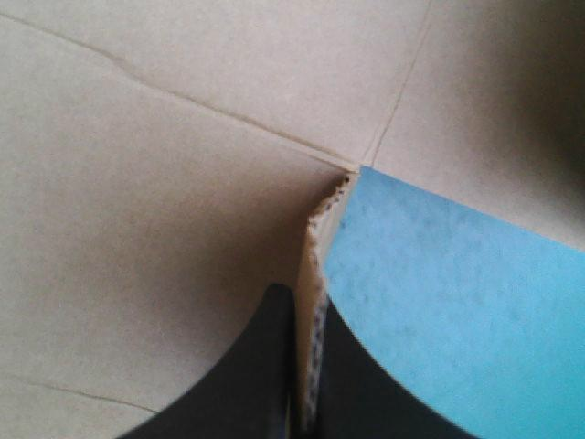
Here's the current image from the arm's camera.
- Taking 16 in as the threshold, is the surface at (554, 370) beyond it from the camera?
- No.
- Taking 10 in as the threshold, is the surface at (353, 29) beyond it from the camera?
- No.
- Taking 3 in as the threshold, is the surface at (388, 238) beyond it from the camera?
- Yes.
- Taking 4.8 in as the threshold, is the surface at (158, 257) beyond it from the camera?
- Yes.
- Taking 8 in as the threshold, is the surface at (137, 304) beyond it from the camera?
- No.
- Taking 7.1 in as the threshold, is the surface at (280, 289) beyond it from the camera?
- No.
